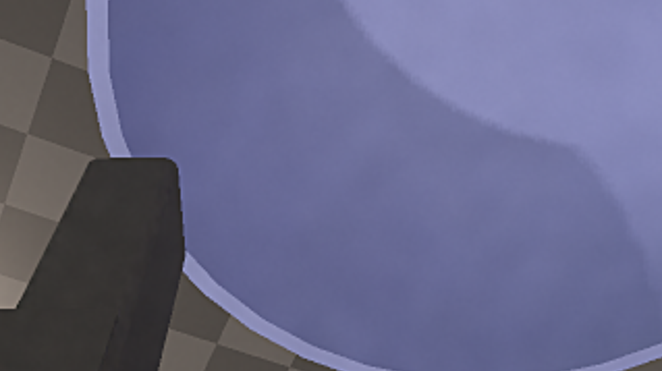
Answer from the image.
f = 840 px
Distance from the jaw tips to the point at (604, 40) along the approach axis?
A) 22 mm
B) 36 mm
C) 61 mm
B
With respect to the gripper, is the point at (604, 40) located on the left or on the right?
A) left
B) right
B
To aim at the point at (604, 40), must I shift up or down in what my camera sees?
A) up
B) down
A
